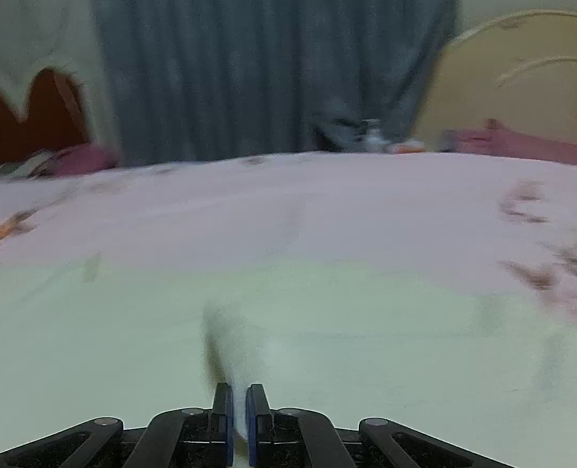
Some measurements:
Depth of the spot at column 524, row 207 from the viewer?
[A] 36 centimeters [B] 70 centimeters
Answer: [A]
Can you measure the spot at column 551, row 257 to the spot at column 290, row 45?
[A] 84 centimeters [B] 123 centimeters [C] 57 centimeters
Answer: [B]
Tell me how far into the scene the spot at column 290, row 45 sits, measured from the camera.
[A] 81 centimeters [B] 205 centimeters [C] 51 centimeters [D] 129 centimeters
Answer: [D]
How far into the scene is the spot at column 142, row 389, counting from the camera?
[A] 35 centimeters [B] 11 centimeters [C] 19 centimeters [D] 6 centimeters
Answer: [C]
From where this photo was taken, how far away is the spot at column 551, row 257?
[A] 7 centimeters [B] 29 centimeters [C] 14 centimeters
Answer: [B]
